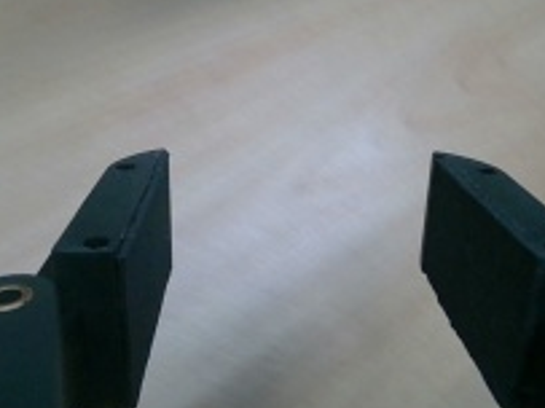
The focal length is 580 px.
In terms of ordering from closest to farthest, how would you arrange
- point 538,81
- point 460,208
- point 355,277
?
point 460,208 → point 355,277 → point 538,81

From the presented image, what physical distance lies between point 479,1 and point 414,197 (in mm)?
113

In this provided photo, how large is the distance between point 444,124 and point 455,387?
8.7cm

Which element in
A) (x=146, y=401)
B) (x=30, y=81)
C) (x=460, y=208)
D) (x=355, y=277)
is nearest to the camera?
(x=460, y=208)

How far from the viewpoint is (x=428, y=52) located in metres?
0.214

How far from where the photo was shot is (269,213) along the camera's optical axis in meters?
0.164

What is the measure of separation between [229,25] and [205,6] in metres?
0.015

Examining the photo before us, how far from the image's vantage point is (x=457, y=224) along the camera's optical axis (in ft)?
0.297

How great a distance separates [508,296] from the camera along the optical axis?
0.078 meters

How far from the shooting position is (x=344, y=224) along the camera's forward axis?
0.164 metres

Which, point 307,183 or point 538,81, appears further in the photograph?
point 538,81

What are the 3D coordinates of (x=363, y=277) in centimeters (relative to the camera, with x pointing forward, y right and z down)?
(15.5, 2.4, 1.9)

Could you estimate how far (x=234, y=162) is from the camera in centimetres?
17.3

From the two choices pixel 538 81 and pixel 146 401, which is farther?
pixel 538 81

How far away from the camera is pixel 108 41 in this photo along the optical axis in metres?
0.199

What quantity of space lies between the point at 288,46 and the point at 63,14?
0.272 ft

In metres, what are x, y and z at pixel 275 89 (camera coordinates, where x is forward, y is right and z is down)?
(0.194, 0.001, -0.038)

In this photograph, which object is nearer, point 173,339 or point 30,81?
point 173,339

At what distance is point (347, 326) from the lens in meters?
0.147

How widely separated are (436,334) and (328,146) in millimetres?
64

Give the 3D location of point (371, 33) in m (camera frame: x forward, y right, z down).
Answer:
(0.218, 0.037, -0.064)

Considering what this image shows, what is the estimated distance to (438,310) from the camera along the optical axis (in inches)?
5.95

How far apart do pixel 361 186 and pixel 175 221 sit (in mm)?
55
